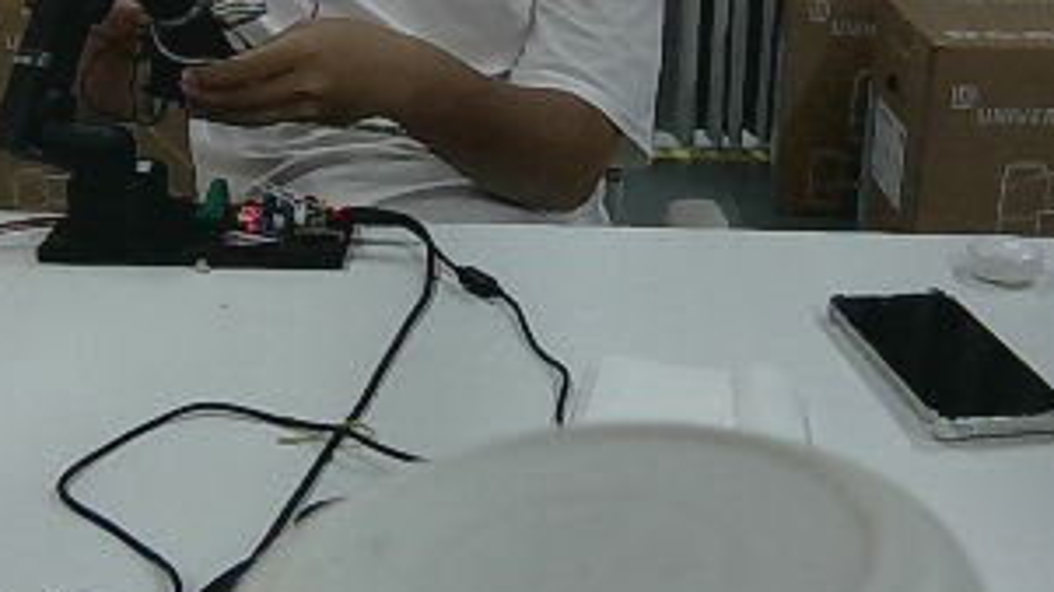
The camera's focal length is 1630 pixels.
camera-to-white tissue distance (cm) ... 89.0
